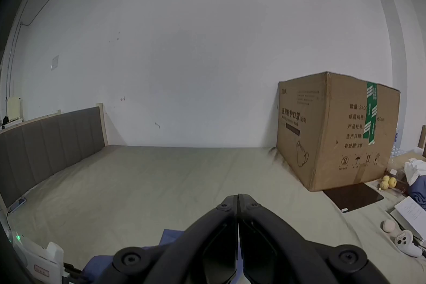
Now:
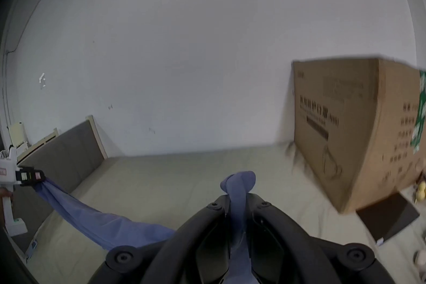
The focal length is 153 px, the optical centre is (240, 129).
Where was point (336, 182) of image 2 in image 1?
[305, 164]
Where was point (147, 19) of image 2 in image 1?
[171, 32]
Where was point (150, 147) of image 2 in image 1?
[152, 140]
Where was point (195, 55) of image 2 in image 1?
[205, 68]
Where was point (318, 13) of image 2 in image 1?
[305, 46]
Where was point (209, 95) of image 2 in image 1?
[211, 102]
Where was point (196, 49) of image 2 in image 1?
[206, 64]
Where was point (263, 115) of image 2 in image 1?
[252, 124]
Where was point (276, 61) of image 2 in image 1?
[267, 82]
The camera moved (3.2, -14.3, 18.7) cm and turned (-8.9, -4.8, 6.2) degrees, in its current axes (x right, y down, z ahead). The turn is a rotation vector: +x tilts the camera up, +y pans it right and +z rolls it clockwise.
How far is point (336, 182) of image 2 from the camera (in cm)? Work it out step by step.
In image 1: (305, 164)
Lens distortion: too large to triangulate
Estimated depth ≈ 40.3 cm
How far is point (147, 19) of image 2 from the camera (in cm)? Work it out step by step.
In image 1: (171, 32)
Lens distortion: too large to triangulate
Estimated depth ≈ 63.5 cm
